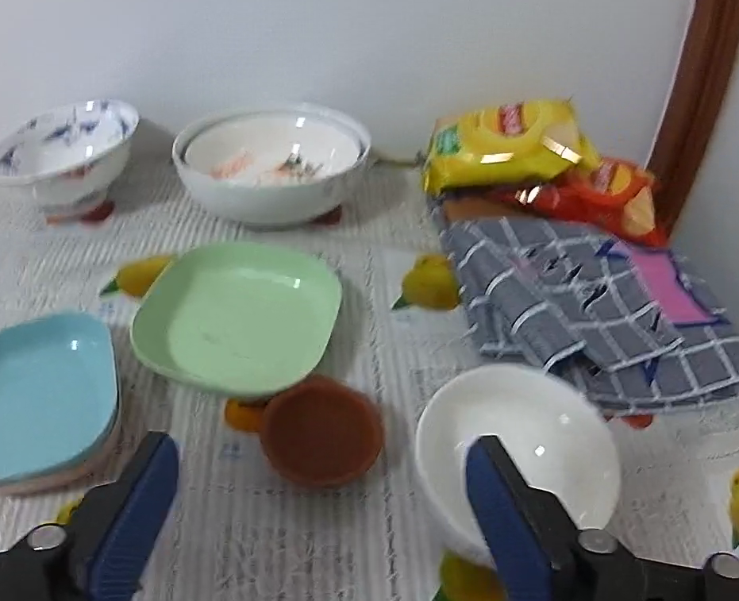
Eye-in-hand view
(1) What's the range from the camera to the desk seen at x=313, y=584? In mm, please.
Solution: 234
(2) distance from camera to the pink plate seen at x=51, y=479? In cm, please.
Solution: 22.7
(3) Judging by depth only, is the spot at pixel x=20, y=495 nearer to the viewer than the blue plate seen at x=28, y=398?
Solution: yes
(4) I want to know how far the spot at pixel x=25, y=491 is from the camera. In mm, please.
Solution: 230
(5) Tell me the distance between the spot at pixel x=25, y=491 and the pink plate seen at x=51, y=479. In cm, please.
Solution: 3.0
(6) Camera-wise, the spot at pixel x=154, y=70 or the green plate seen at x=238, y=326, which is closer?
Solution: green plate seen at x=238, y=326
